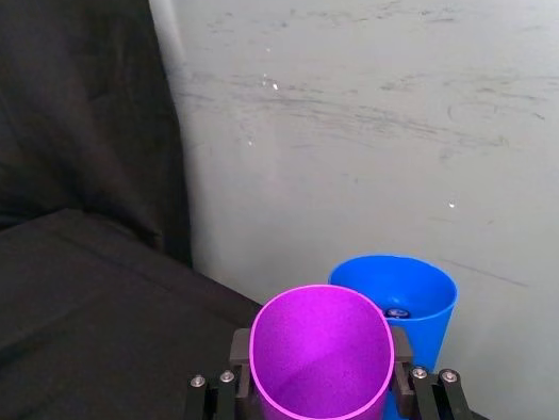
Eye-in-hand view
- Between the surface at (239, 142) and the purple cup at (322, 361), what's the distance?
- roughly 70.7 cm
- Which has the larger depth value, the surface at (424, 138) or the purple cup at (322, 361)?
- the surface at (424, 138)
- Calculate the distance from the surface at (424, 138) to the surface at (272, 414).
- roughly 49.1 cm
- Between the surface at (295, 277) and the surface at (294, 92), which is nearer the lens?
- the surface at (294, 92)
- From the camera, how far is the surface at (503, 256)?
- roughly 54.7 cm
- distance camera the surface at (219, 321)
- roughly 46.8 cm
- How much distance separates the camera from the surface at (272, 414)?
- roughly 14.0 cm
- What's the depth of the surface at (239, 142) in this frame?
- roughly 84.6 cm
